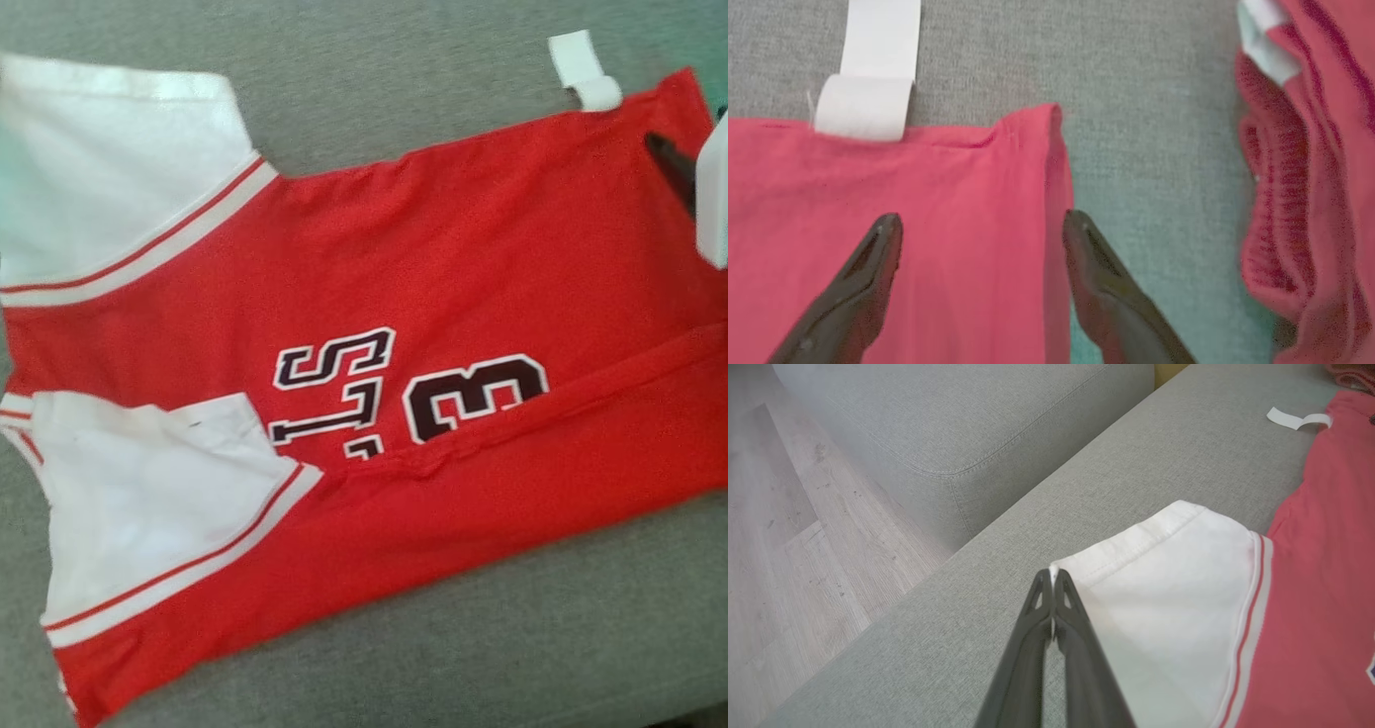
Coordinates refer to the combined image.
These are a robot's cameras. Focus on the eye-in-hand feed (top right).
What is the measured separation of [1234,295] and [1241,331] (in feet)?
0.04

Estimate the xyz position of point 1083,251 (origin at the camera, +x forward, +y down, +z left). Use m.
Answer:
(0.091, 0.016, -0.007)

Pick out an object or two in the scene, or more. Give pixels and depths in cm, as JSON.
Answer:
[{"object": "white tag", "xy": [870, 71], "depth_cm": 12.5}]

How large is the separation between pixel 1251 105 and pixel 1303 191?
31 mm

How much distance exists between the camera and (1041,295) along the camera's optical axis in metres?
0.10

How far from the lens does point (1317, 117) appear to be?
0.10 metres

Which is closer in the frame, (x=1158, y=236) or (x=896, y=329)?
(x=896, y=329)

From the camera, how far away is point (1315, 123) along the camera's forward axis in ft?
0.34

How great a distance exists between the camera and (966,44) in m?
0.14

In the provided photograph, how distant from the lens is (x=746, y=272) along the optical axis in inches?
3.97

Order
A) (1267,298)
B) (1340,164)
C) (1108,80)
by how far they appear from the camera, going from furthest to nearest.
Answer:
(1108,80) > (1267,298) > (1340,164)

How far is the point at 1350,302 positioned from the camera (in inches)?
3.99

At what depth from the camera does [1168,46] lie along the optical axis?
155mm

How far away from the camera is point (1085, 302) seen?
0.279 feet

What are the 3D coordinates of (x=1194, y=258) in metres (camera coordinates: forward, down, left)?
(0.137, 0.025, -0.045)

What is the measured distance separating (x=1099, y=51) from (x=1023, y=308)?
9.4 centimetres

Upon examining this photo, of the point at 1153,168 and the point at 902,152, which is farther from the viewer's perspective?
the point at 1153,168
